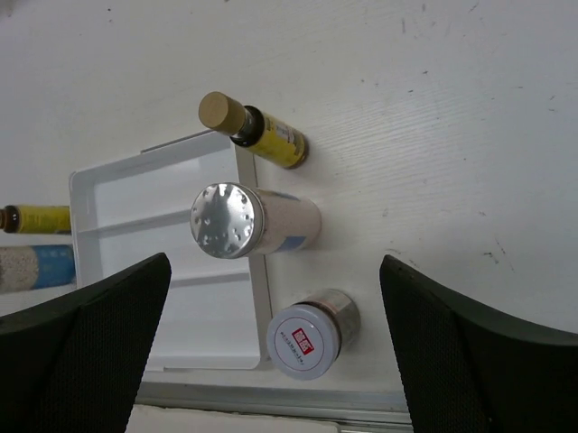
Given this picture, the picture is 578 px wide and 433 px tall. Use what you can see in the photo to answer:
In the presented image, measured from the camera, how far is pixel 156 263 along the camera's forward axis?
0.14 meters

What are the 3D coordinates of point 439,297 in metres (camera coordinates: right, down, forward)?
(0.041, 0.021, 0.097)

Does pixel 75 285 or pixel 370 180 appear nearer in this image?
pixel 370 180

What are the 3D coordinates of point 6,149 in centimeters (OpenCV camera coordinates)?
(-49.9, -12.8, 61.8)

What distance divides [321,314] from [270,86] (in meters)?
0.27

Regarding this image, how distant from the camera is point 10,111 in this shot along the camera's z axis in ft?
2.02

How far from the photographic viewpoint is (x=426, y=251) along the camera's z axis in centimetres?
34.3

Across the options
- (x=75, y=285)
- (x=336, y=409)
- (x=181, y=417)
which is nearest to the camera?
(x=336, y=409)

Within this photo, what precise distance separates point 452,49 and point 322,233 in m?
0.22

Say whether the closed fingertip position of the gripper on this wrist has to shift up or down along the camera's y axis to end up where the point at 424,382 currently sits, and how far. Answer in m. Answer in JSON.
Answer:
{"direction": "down", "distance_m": 0.030}

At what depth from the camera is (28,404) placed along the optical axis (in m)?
0.07

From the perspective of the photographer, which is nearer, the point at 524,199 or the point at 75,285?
the point at 524,199

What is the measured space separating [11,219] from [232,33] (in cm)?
35.8

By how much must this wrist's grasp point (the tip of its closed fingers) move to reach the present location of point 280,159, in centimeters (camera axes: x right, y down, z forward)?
(-0.3, -8.0, 21.2)

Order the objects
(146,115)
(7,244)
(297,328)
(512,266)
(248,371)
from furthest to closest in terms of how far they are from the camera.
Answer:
(7,244) → (146,115) → (248,371) → (512,266) → (297,328)

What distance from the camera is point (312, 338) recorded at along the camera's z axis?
288 mm

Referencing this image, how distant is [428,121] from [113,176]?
41.4 centimetres

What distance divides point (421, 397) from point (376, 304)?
265 mm

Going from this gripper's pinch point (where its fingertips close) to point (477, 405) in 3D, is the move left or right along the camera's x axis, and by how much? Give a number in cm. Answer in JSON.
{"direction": "right", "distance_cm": 4.6}

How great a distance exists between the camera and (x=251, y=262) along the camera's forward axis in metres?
0.38

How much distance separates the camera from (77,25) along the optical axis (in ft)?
1.81

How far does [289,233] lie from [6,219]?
367 mm

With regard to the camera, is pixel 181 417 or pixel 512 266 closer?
pixel 512 266

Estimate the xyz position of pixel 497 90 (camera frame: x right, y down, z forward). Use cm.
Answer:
(19.1, -12.1, 32.1)

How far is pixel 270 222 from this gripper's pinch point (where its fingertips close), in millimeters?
124

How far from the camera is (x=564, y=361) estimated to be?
5.0 cm

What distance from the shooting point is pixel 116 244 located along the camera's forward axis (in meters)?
0.50
